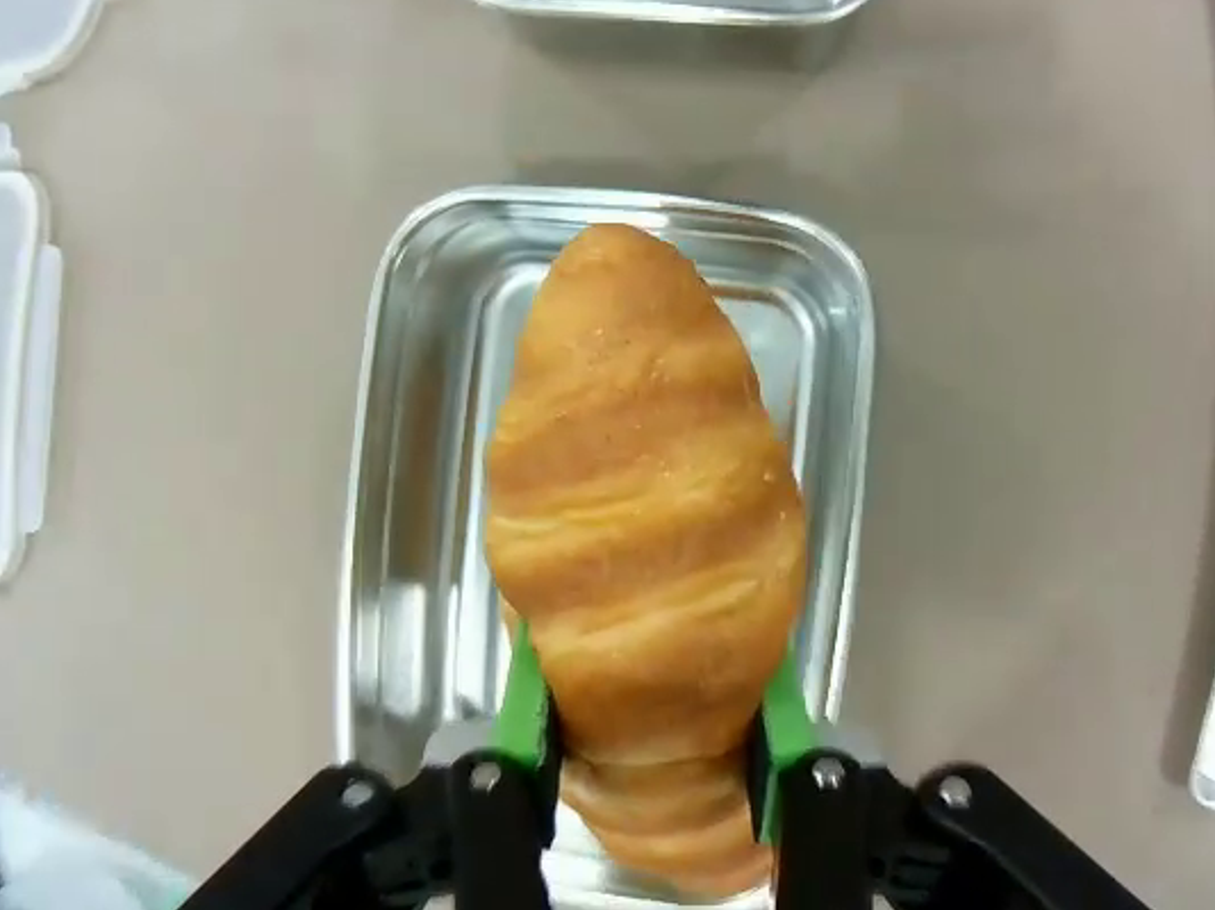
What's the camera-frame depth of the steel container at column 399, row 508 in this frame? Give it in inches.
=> 8.7 in
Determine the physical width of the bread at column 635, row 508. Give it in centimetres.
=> 4.7 cm
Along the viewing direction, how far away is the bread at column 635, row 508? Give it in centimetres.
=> 11.3 cm
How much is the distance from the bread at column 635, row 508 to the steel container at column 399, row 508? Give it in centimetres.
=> 13.2 cm
